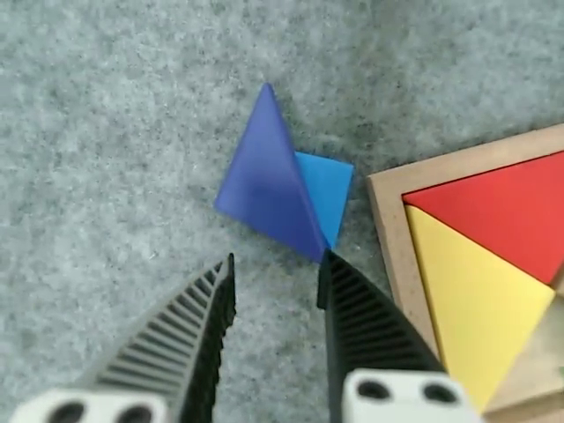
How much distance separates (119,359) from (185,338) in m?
0.01

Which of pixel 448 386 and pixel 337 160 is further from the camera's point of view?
pixel 337 160

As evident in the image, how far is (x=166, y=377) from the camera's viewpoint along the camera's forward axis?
0.261ft

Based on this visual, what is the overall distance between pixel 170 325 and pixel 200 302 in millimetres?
12

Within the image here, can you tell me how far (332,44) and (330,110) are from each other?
0.03 metres

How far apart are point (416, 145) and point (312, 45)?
0.186 feet

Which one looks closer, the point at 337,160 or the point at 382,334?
the point at 382,334

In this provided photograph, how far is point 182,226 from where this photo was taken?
0.15 meters

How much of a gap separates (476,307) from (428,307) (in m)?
0.02

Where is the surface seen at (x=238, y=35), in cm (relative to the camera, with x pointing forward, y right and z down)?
(15.2, -1.3, -6.5)

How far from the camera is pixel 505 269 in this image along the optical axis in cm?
14.5

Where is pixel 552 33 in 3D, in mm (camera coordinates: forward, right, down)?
(160, 112, -69)

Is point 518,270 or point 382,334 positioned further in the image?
point 518,270

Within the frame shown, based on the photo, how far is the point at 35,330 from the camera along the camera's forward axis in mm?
153

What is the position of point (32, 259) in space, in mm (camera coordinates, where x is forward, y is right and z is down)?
(151, -90, 20)

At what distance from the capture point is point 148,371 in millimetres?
81

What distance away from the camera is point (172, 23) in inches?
5.92

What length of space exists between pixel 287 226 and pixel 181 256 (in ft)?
0.14

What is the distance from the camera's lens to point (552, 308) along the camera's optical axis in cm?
15.1

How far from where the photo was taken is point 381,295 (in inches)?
4.16

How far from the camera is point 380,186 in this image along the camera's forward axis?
0.15 metres
